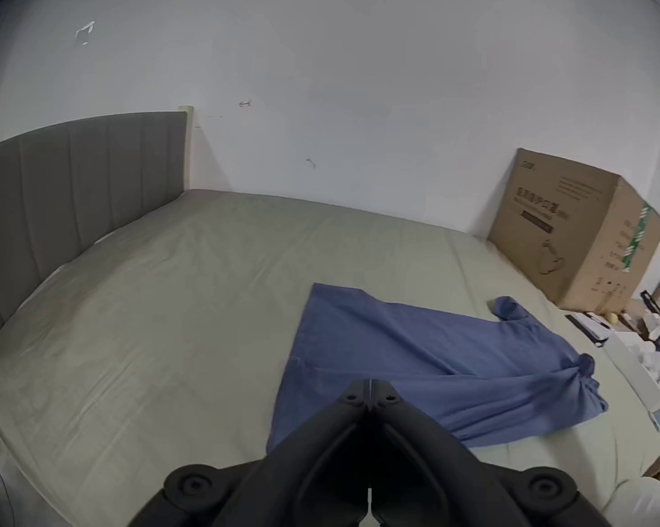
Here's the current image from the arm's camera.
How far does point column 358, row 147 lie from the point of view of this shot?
I'd say 100.4 centimetres.
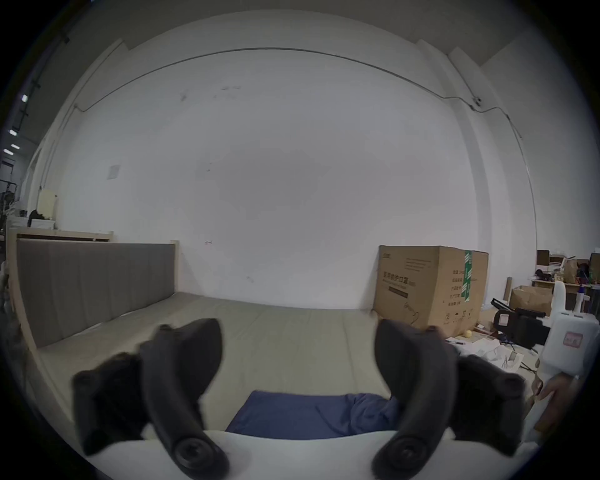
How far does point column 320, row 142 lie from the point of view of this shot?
I'd say 124.4 centimetres.
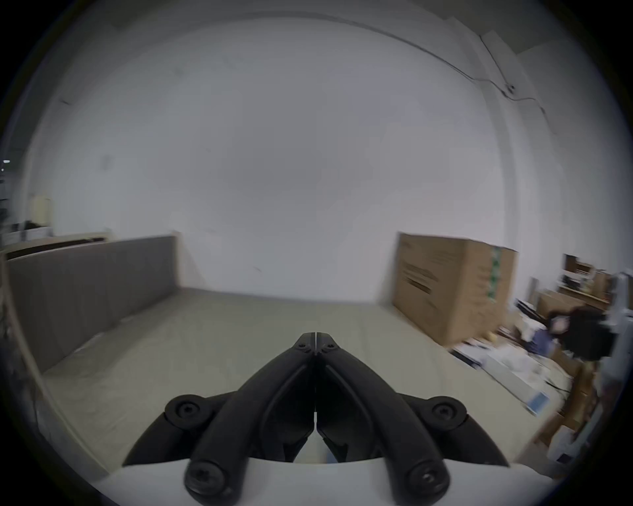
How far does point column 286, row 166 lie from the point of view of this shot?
I'd say 108.0 centimetres.
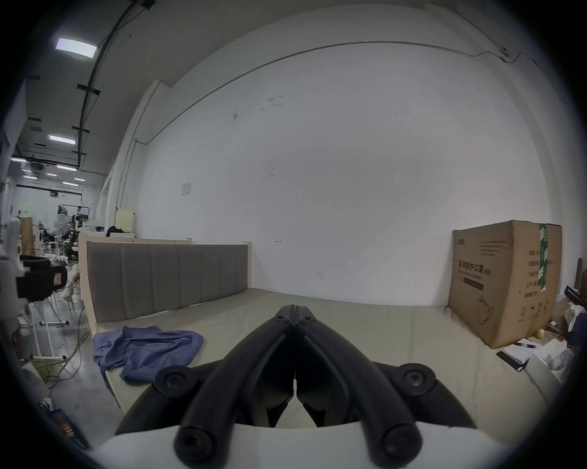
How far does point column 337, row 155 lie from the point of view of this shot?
I'd say 116.5 centimetres.
